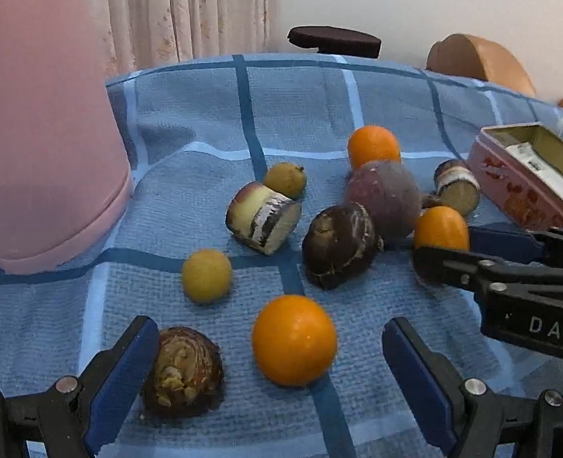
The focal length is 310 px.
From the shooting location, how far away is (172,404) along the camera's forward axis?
10.0 cm

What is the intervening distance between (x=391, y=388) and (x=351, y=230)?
3.05 inches

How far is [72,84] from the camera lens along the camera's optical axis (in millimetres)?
132

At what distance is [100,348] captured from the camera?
0.391 ft

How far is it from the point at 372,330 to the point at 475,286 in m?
0.055

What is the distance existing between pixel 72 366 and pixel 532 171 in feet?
1.071

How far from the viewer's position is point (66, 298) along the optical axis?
0.468 feet

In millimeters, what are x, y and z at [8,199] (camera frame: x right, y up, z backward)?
(-151, 17, -124)

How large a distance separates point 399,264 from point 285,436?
4.53 inches

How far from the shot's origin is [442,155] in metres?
0.279

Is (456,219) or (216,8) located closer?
(456,219)

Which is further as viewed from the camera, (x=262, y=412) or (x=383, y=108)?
(x=383, y=108)

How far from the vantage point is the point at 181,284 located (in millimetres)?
157

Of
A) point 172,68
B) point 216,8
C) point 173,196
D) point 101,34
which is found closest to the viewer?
point 173,196

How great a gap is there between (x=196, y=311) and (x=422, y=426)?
11.6 centimetres

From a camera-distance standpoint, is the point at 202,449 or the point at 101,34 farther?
the point at 101,34

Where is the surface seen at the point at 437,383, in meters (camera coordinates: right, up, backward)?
(0.043, -0.041, -0.069)

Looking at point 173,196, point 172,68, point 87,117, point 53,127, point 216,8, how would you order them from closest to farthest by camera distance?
point 53,127 < point 87,117 < point 173,196 < point 172,68 < point 216,8

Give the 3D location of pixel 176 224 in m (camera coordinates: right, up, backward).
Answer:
(-0.064, 0.003, -0.183)

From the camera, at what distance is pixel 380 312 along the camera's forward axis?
0.151 meters

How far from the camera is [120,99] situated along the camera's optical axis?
0.235 m

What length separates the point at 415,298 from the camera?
157 mm

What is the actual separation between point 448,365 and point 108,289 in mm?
151
